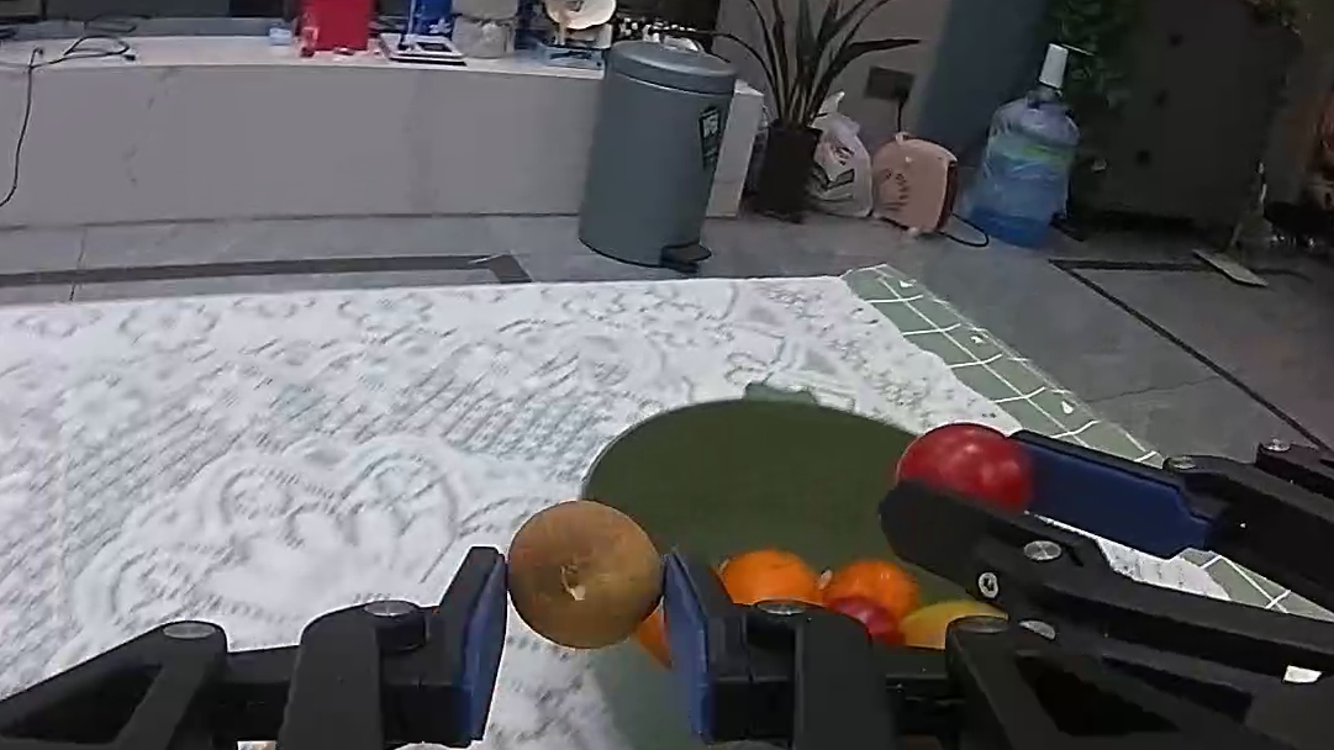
Moving the small brown round fruit @ (579, 560) only sideways to close the gap with the round red tomato @ (970, 460), does it go left or right? Format: JSON
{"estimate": "right"}
Would someone who claims the round red tomato @ (970, 460) lies left of the image centre be mistaken? Format: JSON
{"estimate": "yes"}
